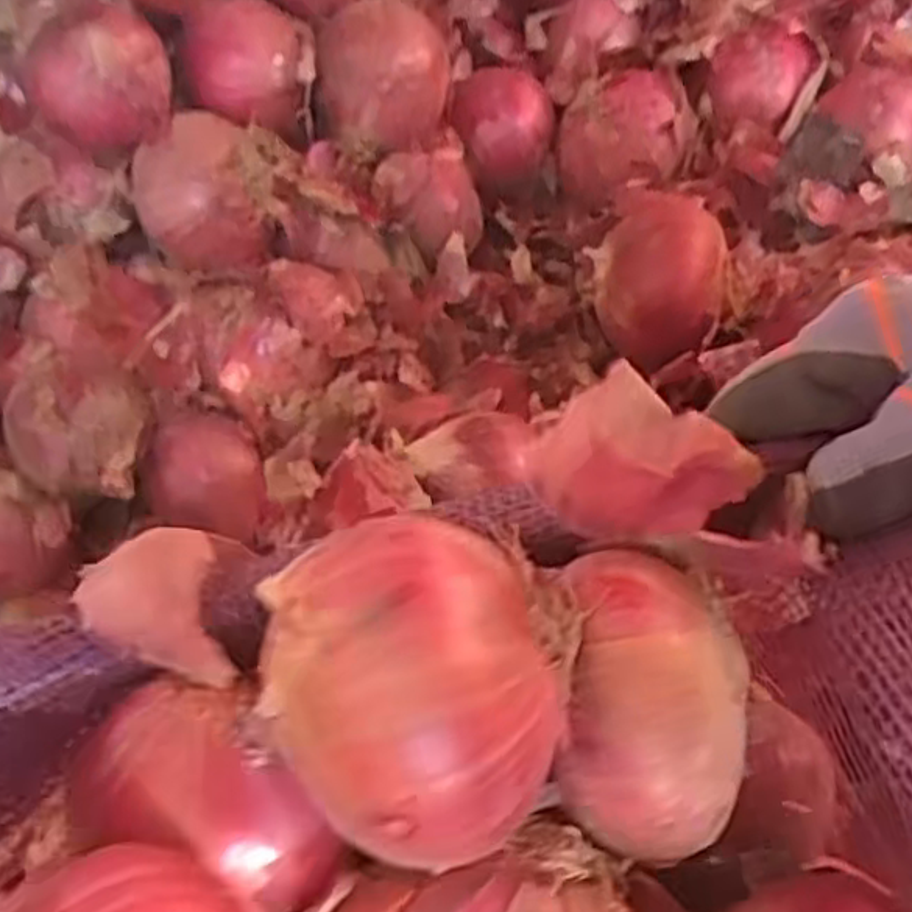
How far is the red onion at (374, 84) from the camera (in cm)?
58.2
